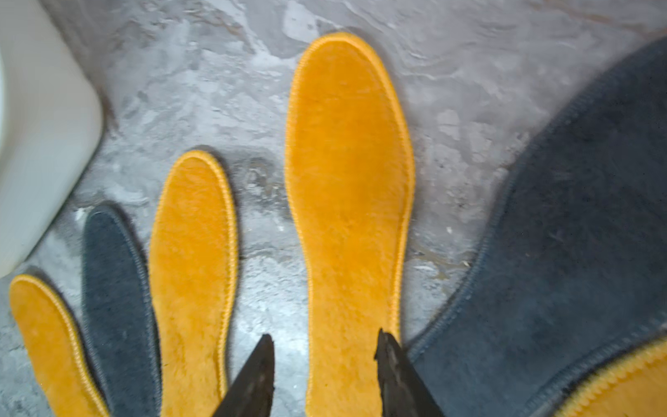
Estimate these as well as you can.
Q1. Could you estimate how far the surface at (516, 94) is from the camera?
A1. Approx. 14.2 centimeters.

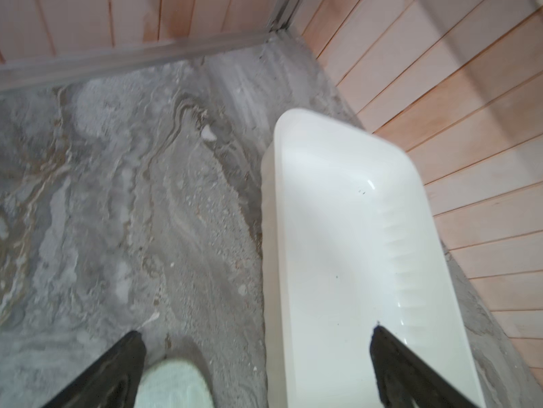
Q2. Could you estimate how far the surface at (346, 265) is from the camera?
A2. Approx. 30.8 centimeters.

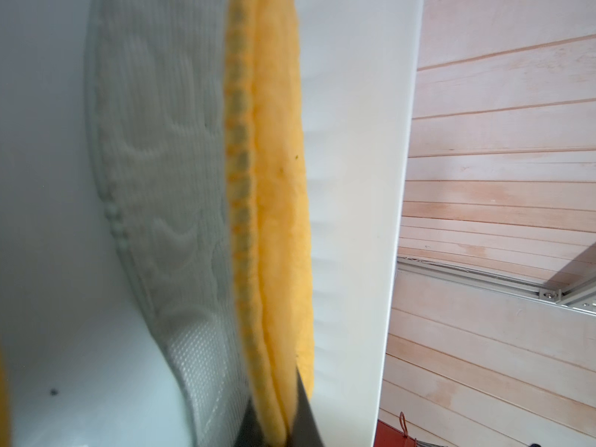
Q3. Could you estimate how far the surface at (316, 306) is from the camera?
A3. Approx. 16.4 centimeters.

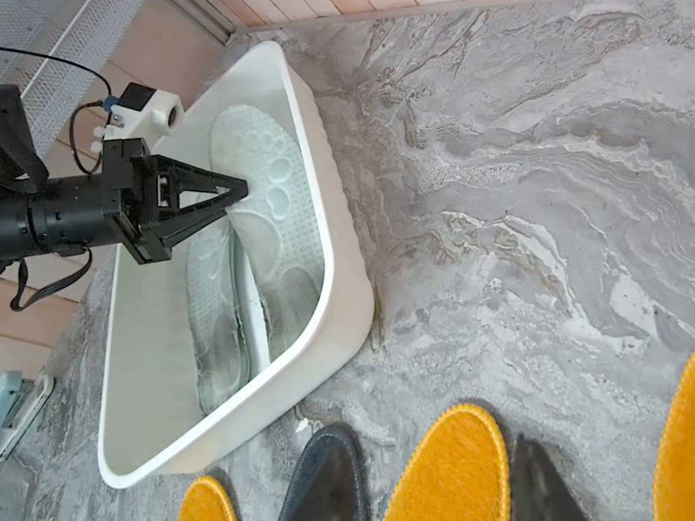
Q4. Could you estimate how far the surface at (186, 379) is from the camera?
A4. Approx. 50.1 centimeters.

